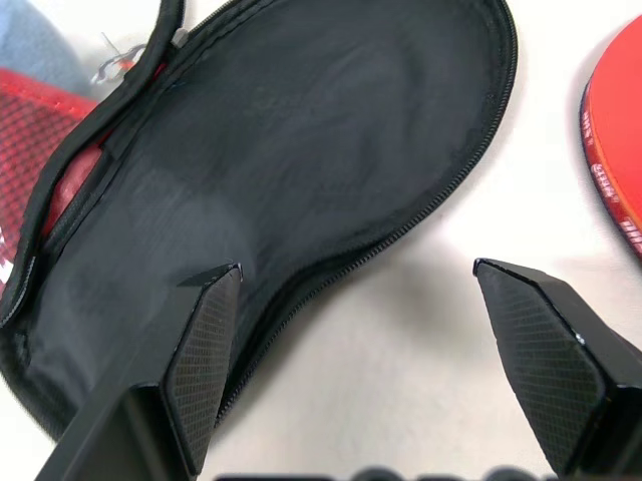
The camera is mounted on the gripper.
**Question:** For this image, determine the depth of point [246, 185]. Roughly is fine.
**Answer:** Approx. 182 mm.

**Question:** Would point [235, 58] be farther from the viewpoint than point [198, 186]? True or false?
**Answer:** True.

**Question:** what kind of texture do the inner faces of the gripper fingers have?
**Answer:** they're covered in a fine ridged, grid-like texture.

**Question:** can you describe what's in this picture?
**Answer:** a soft black fabric case with a zipper around its edge lies open on a pale surface, with some red mesh showing at the left. a round-edged red object with a dark rim is partly in view on the right. two black gripper fingers reach in from the bottom corners.

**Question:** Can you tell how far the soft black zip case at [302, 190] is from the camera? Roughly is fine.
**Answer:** Approx. 177 mm.

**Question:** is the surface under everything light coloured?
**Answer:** yes, it's a pale, whitish surface.

